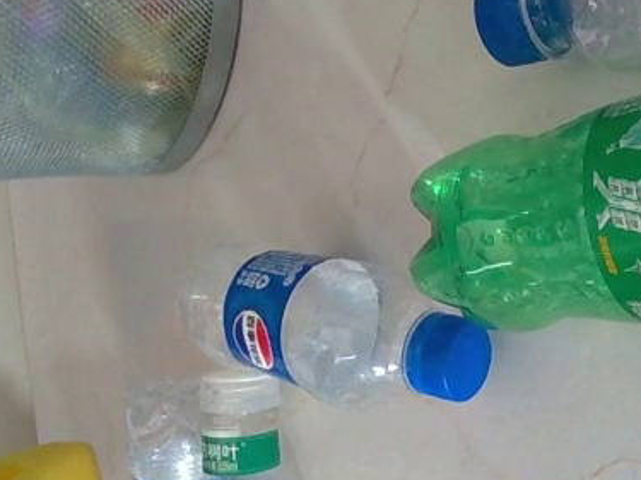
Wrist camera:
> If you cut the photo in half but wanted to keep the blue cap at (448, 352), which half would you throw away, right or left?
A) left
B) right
A) left
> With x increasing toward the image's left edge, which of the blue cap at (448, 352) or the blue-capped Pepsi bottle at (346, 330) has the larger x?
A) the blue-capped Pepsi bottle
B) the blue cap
A) the blue-capped Pepsi bottle
